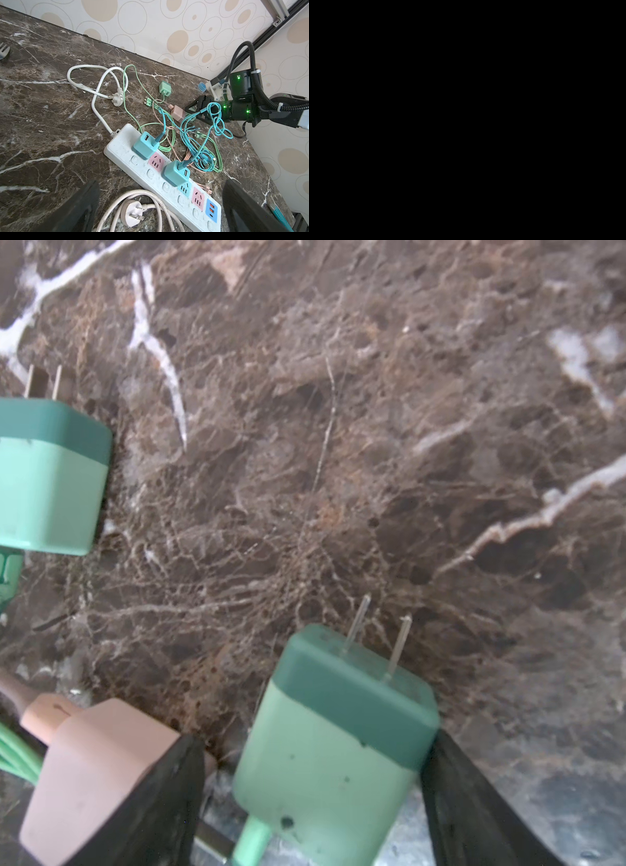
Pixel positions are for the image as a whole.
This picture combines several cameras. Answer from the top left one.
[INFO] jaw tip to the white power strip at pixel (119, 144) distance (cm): 20
